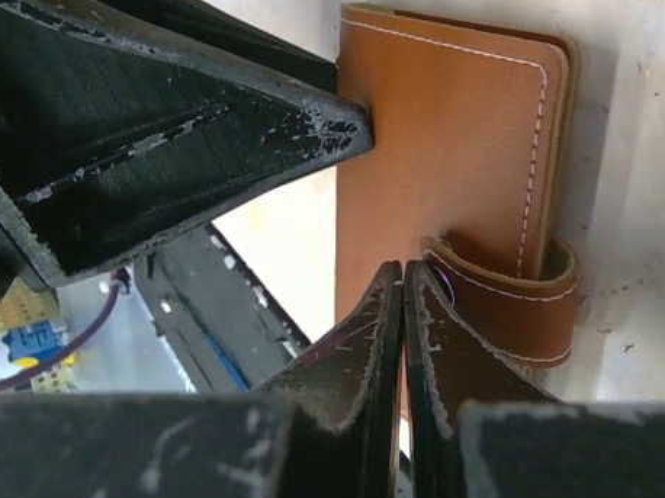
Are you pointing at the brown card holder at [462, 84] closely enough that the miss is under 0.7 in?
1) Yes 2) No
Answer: 2
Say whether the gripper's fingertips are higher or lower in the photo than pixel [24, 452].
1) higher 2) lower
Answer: 1
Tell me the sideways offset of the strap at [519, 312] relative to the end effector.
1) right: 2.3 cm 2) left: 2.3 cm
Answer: 1
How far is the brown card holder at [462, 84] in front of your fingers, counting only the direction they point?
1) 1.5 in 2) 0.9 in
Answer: 2
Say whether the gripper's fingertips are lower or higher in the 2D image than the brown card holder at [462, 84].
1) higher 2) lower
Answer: 2
